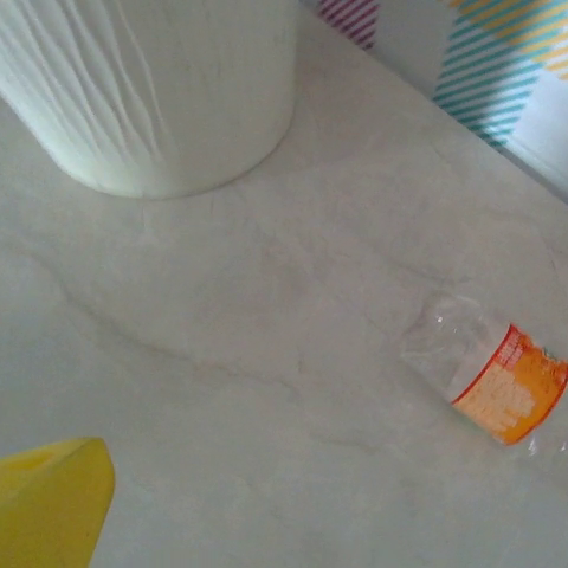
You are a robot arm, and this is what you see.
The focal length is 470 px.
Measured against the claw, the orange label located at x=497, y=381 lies right.
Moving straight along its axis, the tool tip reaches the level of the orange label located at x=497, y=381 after 13.2 centimetres.
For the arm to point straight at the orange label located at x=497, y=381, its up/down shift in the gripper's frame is 8.3 centimetres down.
